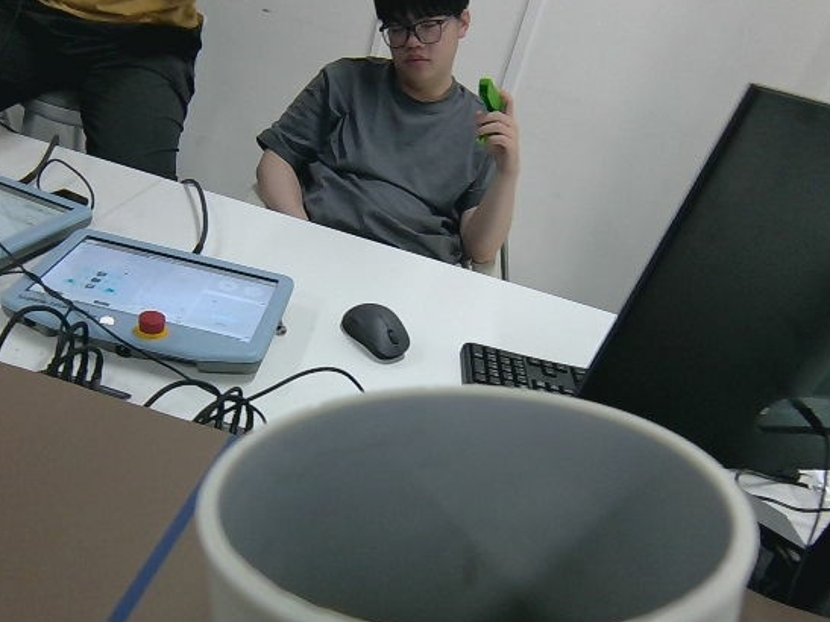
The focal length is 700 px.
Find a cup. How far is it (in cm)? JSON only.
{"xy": [459, 554], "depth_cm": 15.0}
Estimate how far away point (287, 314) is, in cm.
94.3
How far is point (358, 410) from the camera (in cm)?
14.1
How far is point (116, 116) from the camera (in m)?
1.428
